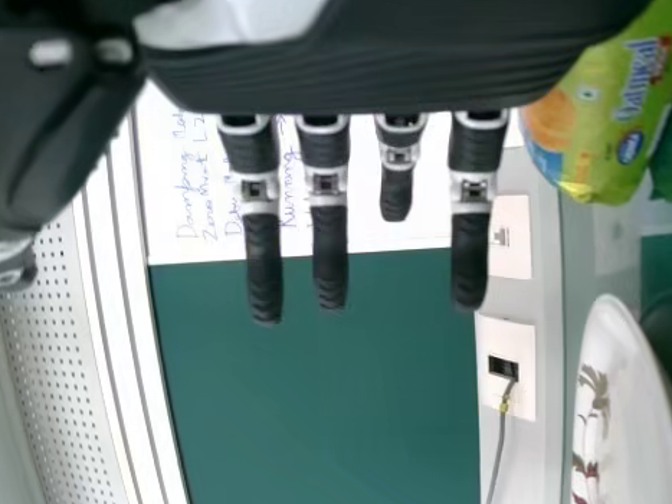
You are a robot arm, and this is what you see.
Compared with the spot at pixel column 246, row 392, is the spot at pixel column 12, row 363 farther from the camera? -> Yes
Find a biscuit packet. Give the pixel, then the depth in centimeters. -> column 615, row 104, 15 cm
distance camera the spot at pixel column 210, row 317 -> 78 cm
